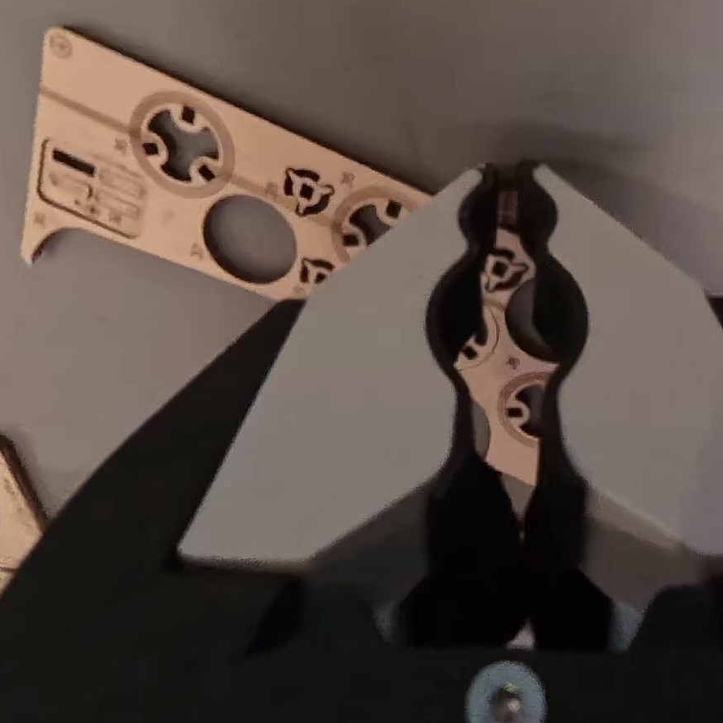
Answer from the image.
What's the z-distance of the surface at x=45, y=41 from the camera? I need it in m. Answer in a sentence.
The distance between the lens and the surface at x=45, y=41 is 0.163 meters.
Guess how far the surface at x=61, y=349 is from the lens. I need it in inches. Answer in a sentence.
Relative to the camera, the surface at x=61, y=349 sits at a depth of 8.7 inches.
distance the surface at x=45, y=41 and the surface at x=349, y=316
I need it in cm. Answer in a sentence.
A straight line from the surface at x=45, y=41 to the surface at x=349, y=316 would be 11.7 centimeters long.
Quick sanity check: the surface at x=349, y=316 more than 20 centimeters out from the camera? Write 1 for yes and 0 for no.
0
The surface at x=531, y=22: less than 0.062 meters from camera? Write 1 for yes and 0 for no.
0
